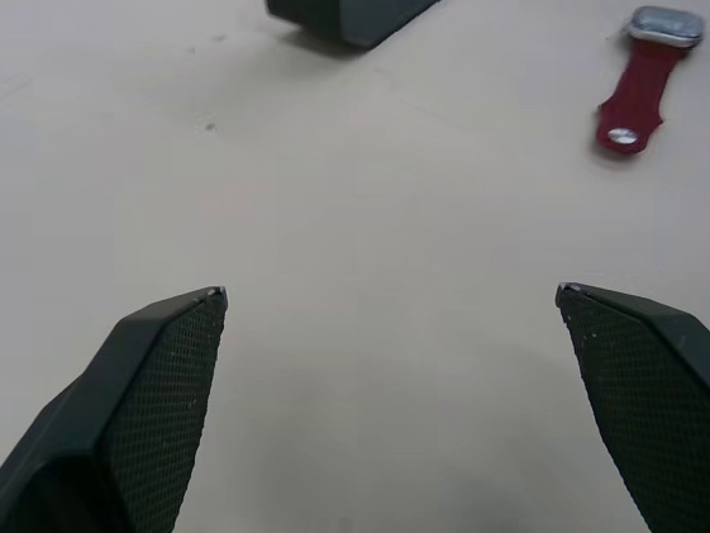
What's the z-distance of the spot at (666,399) from the camera? Round it. 7 centimetres
Who's closer to the camera, the spot at (304,37) or the spot at (703,522)? The spot at (703,522)
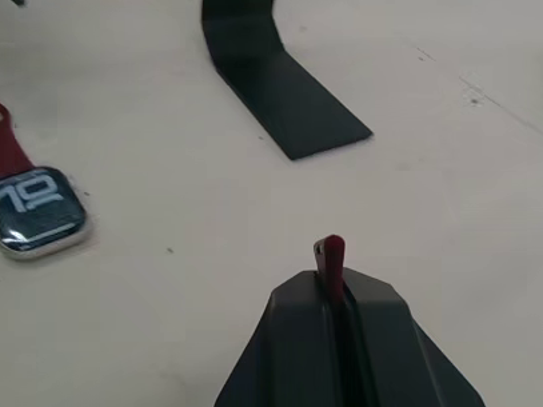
What's the z-distance of the spot at (232,116) from the camera? Round it. 30 centimetres
Who's closer to the camera, the spot at (290,174) or the spot at (63,284)? The spot at (63,284)
